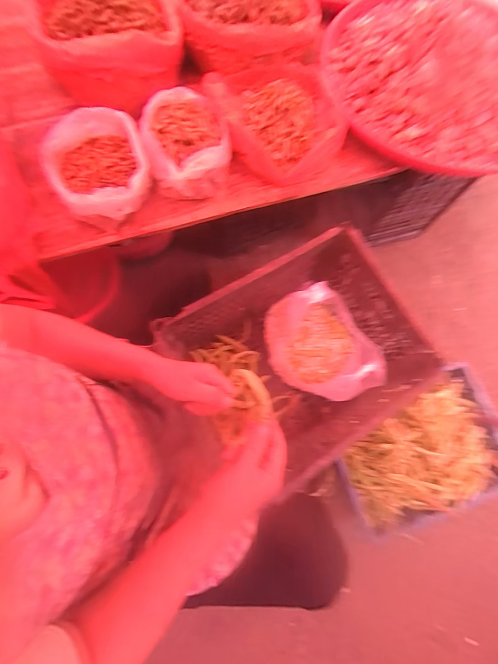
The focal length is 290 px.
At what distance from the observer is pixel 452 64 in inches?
25.07

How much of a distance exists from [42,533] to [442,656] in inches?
45.17

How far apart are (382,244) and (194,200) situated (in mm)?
819

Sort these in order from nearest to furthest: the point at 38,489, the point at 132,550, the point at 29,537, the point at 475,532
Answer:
the point at 29,537 < the point at 38,489 < the point at 132,550 < the point at 475,532

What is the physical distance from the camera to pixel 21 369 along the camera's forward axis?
0.938ft

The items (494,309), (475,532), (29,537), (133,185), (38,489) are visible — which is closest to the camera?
(29,537)

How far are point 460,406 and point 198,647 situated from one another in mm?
977

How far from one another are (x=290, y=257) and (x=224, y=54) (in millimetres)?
552

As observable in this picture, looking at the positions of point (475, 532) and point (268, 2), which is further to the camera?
point (475, 532)

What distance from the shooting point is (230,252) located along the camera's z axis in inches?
41.98

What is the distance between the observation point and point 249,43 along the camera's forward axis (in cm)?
63.4

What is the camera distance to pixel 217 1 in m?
0.674

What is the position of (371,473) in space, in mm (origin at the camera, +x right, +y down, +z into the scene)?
(324, 375, 776)

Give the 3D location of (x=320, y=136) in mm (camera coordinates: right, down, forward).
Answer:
(158, -433, 650)

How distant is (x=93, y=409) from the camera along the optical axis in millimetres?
354

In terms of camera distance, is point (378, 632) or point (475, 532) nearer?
point (378, 632)

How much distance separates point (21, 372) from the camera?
0.930 feet

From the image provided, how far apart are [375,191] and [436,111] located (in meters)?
0.253

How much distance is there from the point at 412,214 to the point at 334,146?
20.76 inches

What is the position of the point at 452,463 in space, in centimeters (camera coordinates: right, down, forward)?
(53.3, 34.3, 77.0)

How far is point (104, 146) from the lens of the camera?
0.622 m

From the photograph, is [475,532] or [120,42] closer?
[120,42]

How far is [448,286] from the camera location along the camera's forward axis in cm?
112.5
